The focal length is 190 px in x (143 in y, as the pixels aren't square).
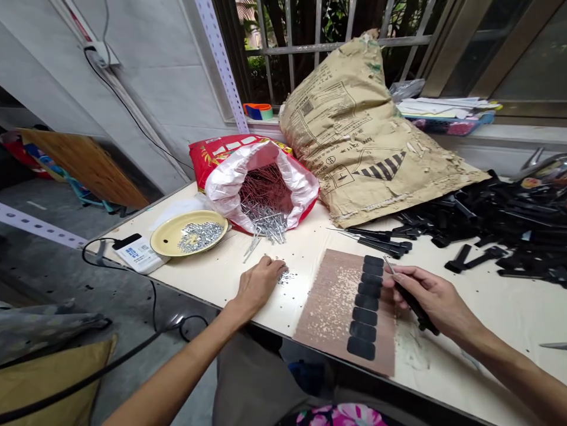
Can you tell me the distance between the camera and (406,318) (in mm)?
319

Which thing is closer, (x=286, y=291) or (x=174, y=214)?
(x=286, y=291)

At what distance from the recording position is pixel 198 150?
2.203ft

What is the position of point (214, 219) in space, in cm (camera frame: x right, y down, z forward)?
(-18.4, 2.4, 50.7)

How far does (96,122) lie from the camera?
939mm

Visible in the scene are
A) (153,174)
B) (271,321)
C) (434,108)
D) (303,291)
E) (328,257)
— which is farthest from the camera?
(153,174)

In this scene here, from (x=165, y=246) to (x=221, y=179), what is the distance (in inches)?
10.30

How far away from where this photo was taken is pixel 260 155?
0.464 meters

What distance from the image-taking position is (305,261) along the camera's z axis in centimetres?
42.4

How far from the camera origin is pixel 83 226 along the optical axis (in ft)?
4.749

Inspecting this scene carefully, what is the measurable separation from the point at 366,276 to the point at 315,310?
131 millimetres

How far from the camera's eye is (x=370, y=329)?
296 mm

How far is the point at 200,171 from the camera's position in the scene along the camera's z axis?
576 mm

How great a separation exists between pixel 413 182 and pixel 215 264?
1.764 ft

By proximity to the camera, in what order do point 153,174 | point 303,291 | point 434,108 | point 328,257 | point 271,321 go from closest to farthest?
point 271,321
point 303,291
point 328,257
point 434,108
point 153,174

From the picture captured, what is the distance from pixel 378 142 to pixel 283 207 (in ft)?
1.104

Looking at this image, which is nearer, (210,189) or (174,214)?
(210,189)

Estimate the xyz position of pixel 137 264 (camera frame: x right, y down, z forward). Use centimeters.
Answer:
(-32.1, 14.9, 42.5)

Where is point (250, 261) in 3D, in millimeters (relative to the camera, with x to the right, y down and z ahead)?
(-74, 147, 435)

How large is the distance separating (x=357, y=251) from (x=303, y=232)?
5.72 inches

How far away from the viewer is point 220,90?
767mm

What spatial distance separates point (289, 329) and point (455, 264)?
0.372m

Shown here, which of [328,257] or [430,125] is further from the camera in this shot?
[430,125]
